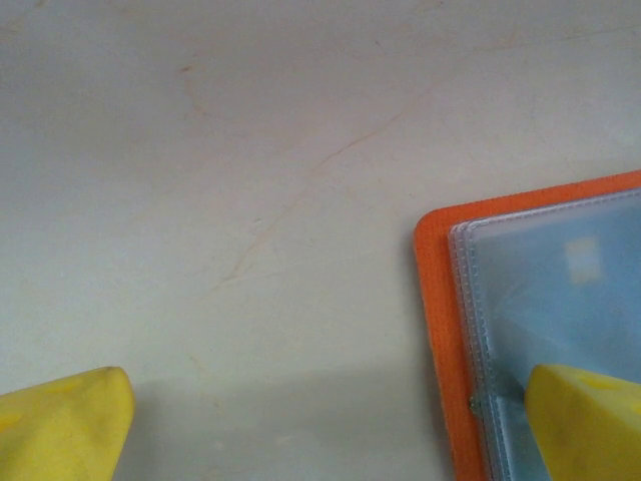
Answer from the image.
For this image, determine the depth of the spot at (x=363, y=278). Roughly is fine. 108 mm
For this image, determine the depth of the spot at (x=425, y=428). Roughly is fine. 110 mm
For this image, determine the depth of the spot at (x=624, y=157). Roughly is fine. 108 mm
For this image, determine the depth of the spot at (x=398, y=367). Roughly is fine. 109 mm
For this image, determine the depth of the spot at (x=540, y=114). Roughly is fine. 108 mm
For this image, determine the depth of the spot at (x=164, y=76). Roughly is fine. 106 mm
